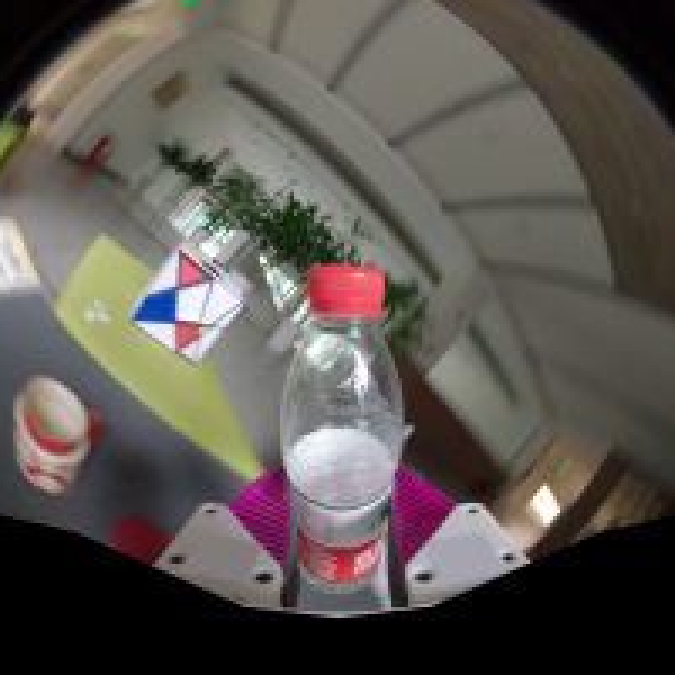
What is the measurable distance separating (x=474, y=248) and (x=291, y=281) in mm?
3185

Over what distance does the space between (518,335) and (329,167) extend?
15.991 feet

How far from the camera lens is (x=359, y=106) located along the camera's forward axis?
9.740 feet

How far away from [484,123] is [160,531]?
329.9cm

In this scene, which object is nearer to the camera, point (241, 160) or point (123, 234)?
point (123, 234)

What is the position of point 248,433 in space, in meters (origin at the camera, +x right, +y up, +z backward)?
(-0.481, -0.511, -1.475)

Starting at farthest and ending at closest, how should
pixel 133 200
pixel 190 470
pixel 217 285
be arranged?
pixel 133 200 → pixel 217 285 → pixel 190 470

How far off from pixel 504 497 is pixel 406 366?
21.168 ft

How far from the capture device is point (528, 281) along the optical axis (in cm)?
355.7

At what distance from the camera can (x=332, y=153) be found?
4527 millimetres

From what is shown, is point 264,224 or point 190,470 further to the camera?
point 264,224

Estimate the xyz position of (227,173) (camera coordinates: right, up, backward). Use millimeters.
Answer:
(-2611, 3949, -5926)

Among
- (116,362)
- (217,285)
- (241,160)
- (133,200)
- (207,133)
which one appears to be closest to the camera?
(116,362)

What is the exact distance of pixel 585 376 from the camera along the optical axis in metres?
3.745

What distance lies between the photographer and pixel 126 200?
10.952 feet

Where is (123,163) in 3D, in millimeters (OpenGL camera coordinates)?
(-3857, 3209, -3446)

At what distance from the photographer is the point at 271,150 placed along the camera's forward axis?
5.538m

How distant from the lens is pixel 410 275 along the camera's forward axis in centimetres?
646.4

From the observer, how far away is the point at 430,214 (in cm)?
417.3

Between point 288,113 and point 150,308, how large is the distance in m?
5.245

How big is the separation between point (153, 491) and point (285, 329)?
3.435 m

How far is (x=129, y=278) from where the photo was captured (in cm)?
73.9

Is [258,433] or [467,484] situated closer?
[258,433]
